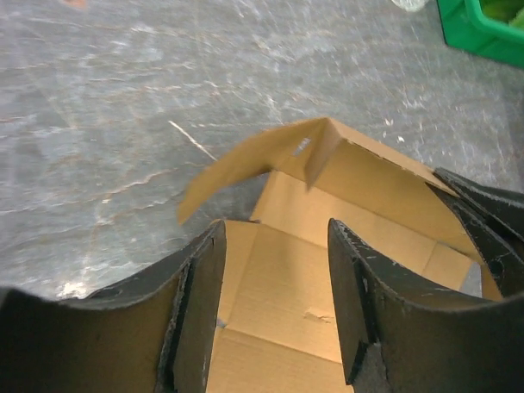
How far from the camera would you say the cardboard at (277, 345) is?
[A] 17.2 centimetres [B] 43.3 centimetres [C] 27.3 centimetres
C
